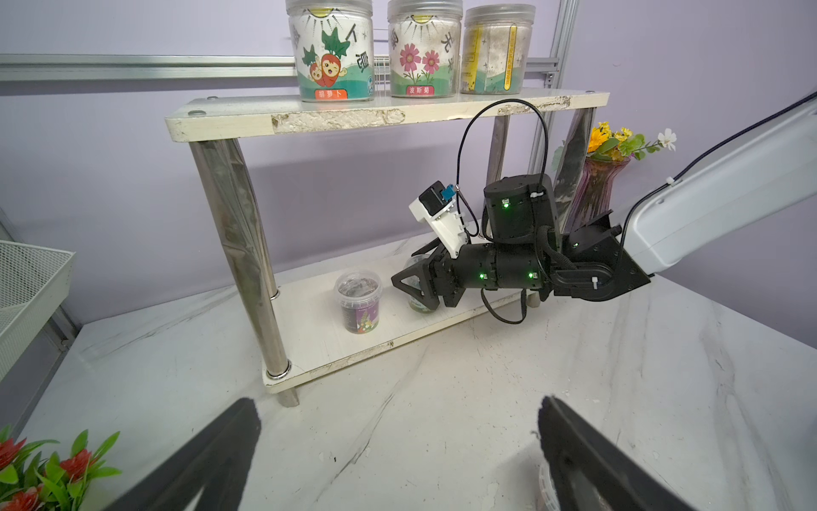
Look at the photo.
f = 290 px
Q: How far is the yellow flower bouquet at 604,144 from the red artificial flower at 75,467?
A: 84.7 cm or so.
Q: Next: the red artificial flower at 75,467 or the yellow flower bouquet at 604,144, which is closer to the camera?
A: The red artificial flower, it seems.
